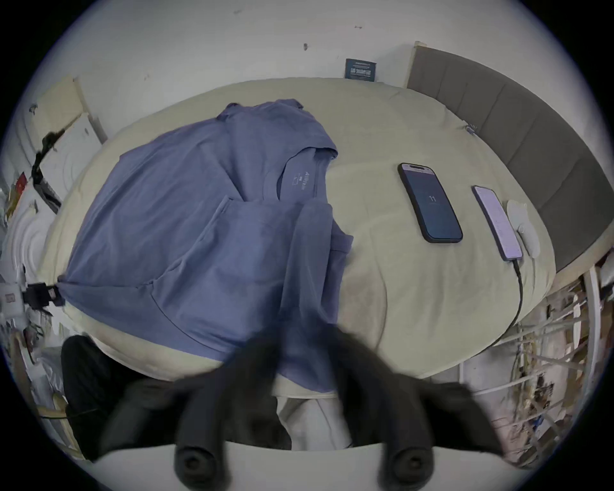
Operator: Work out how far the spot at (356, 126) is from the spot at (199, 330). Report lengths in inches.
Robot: 17.0in
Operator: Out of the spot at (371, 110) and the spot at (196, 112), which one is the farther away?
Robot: the spot at (196, 112)
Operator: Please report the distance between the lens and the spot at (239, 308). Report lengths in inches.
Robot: 6.2in
